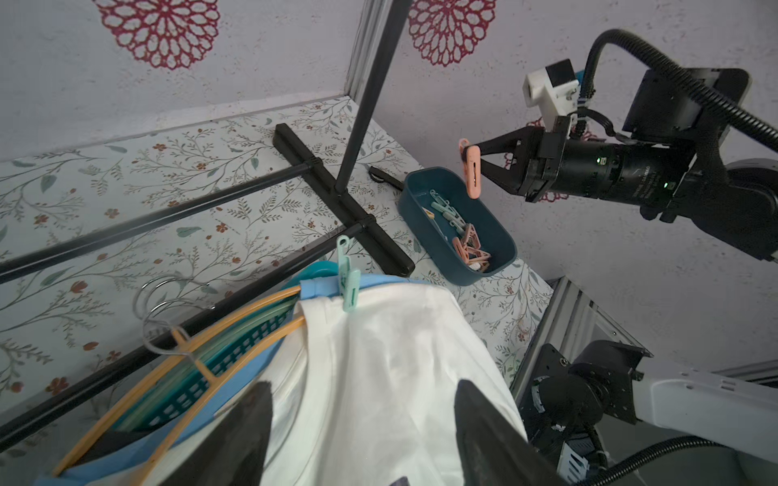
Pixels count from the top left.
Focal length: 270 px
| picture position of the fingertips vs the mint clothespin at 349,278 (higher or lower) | Lower |
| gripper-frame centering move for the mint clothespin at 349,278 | 2.0 cm to the left and 5.6 cm down |
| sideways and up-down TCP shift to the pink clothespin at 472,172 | 12.4 cm to the right and 0.9 cm up |
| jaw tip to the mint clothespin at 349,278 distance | 16.1 cm |
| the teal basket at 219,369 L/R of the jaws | Left |
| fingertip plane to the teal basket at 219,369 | 9.6 cm |
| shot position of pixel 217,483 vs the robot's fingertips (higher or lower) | Lower |
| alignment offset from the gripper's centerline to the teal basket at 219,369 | 12.6 cm to the left and 10.6 cm down |
